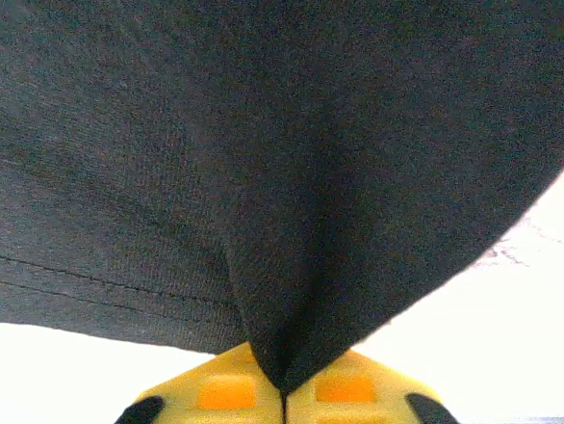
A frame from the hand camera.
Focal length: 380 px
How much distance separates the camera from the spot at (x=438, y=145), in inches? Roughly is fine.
3 in
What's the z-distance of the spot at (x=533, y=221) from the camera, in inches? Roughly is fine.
3 in
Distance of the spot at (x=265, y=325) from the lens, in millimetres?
87 mm
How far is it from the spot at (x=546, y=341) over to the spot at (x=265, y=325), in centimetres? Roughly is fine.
7 cm
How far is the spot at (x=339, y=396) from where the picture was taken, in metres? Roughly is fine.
0.07 m
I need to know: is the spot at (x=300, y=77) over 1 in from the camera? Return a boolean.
True
